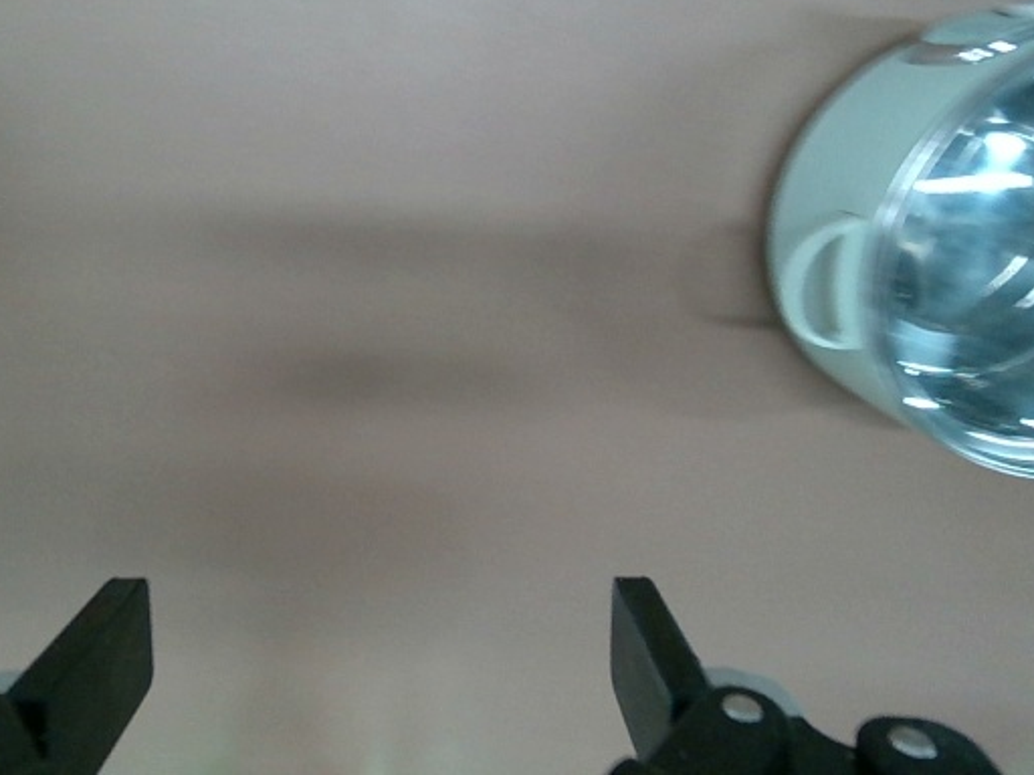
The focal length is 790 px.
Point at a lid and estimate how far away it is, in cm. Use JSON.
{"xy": [972, 305], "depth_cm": 50.2}
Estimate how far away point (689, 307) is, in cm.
53.9
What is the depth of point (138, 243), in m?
0.513
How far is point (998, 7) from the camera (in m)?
0.448
